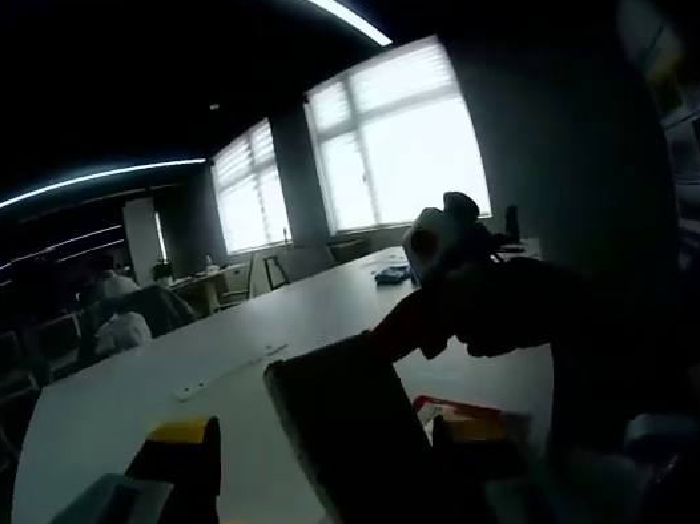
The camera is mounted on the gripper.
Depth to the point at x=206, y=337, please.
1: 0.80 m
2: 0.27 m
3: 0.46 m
1
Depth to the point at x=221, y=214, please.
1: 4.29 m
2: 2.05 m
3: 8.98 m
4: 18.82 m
1
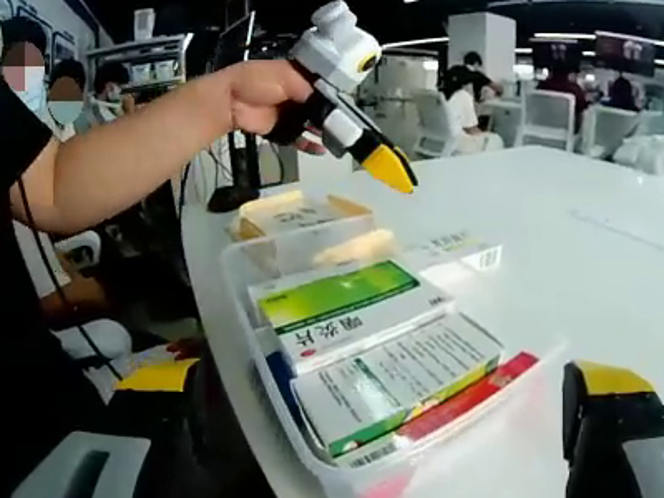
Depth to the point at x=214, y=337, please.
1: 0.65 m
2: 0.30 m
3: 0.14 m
2
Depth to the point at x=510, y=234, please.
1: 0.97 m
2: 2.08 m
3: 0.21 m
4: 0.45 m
4
